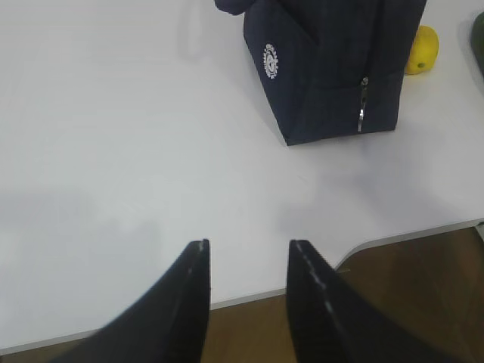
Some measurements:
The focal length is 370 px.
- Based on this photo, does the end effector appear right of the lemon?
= no
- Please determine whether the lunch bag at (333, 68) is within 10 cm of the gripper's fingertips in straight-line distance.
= no
